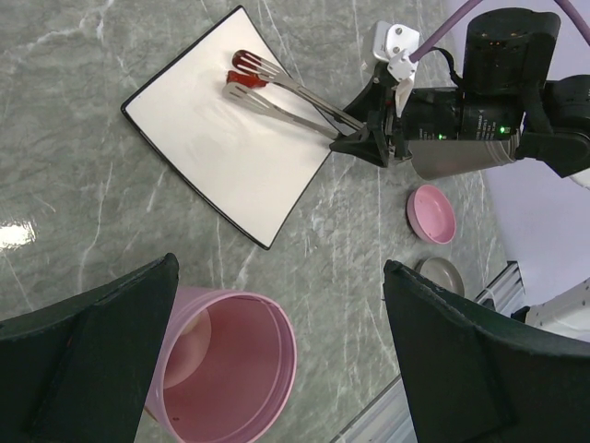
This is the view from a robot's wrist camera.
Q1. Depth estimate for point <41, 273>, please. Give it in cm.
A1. 30.8 cm

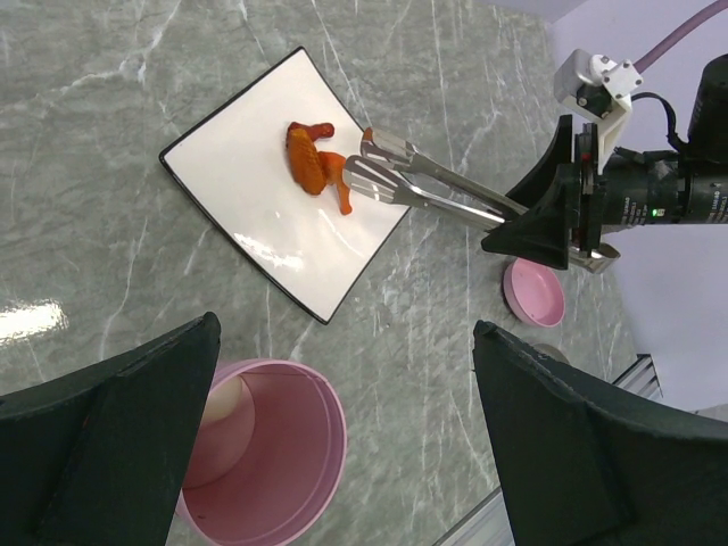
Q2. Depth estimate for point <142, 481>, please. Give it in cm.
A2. 10.0 cm

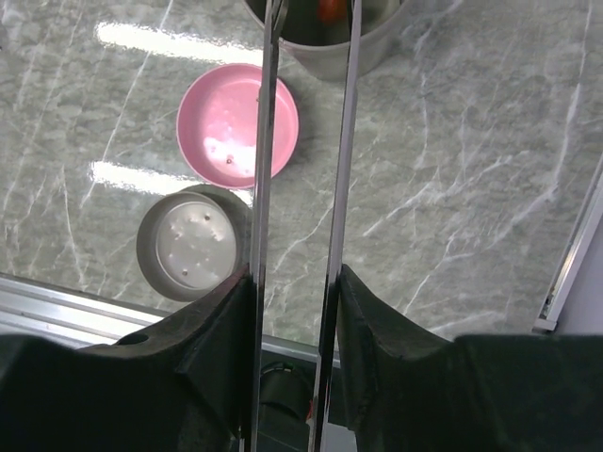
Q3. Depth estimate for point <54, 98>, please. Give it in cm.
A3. 37.9 cm

